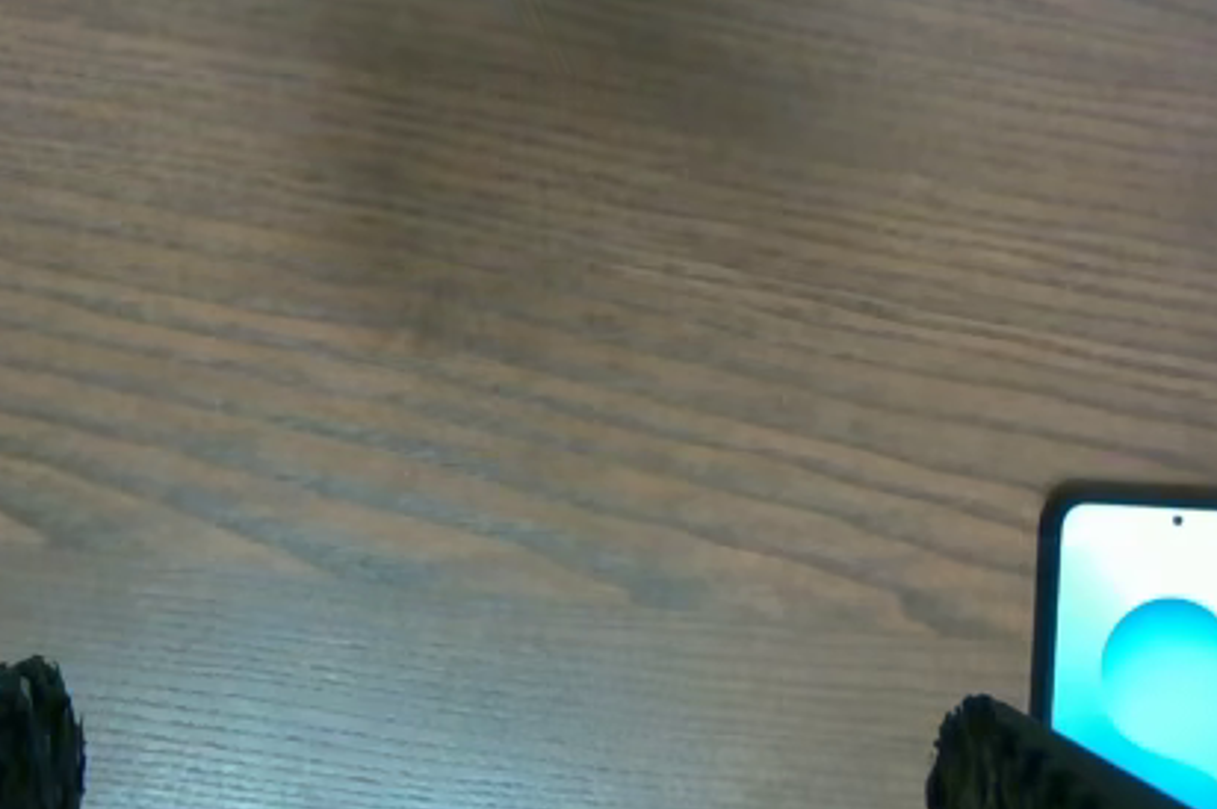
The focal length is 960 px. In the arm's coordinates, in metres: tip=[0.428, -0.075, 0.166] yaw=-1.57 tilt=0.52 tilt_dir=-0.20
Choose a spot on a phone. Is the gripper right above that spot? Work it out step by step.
Phone: at (1165, 559)
Going straight down, the gripper lands at: (432, 571)
Gap right in the image: about 0.212 m
Gap up in the image: about 0.005 m
Image right, in the arm's axes = (cos(yaw), sin(yaw)) = (cos(-1.57), sin(-1.57)) = (0.001, -1.000)
Image up, in the arm's axes = (-sin(yaw), cos(yaw)) = (1.000, 0.001)
Move = gap right * image right + gap up * image up = 0.212 * (0.001, -1.000) + 0.005 * (1.000, 0.001) = (0.005, -0.212) m
New position = tip + move = (0.428, -0.075) + (0.005, -0.212) = (0.433, -0.287) m
Length of the move = sqrt(0.005^2 + (-0.212)^2) = 0.212 m
Lined up (within 0.02 m)? 0.212 >= 0.02, so no
